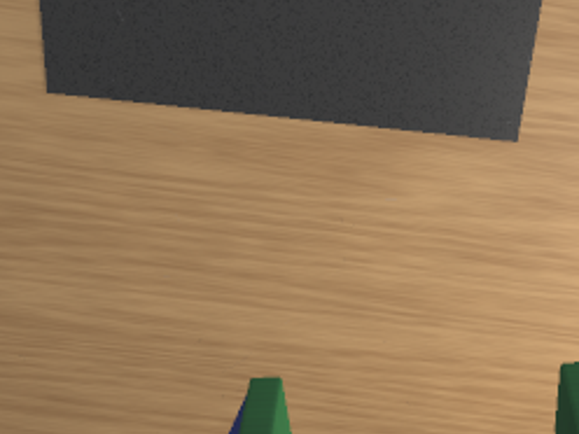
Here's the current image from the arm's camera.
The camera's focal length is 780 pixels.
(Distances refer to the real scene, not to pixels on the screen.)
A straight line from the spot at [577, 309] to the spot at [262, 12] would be 25.9 centimetres long.
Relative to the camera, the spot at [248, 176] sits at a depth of 45.9 centimetres.
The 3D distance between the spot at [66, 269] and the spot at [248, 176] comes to 13.1 centimetres.
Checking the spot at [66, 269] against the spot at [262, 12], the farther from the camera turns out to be the spot at [66, 269].
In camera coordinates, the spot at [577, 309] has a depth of 46.8 centimetres.
